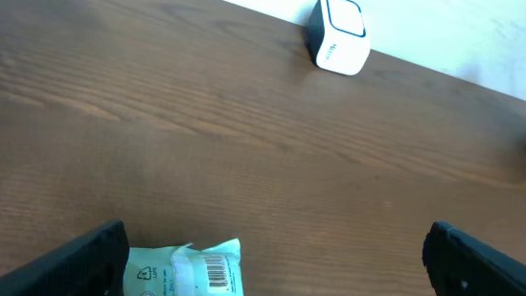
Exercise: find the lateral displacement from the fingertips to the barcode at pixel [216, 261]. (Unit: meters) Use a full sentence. The arm's lateral step to align the jaws with the barcode at pixel [216, 261] is 0.038 m to the left.
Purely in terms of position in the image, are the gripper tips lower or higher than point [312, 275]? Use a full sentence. In the image, the gripper tips appear higher than point [312, 275].
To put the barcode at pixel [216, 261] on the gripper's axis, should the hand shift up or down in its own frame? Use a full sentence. In gripper coordinates, the vertical direction toward the barcode at pixel [216, 261] is down.
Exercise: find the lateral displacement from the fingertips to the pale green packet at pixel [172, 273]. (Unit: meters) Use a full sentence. The arm's lateral step to align the jaws with the pale green packet at pixel [172, 273] is 0.061 m to the left.
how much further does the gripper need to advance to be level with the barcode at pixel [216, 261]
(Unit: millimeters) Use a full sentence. Moving straight along its axis, the tool tip reaches the level of the barcode at pixel [216, 261] after 77 mm.
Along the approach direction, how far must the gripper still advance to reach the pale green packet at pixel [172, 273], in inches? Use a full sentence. Measured along the approach axis, the fingertips are short of the pale green packet at pixel [172, 273] by 2.4 in.
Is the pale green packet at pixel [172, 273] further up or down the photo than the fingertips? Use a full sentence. The pale green packet at pixel [172, 273] is further down in the photo.
